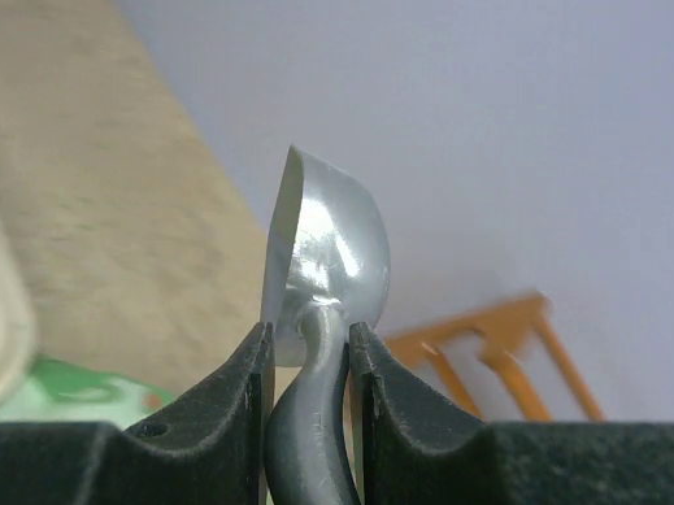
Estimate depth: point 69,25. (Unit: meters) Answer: Somewhere near 0.629 meters.
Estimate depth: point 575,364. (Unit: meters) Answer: Somewhere near 0.534 meters.
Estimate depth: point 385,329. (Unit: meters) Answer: Somewhere near 0.661 meters.
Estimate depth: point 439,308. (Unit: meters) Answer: Somewhere near 0.603 meters.
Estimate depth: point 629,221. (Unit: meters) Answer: Somewhere near 0.457 meters.
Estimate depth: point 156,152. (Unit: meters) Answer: Somewhere near 0.640 meters.
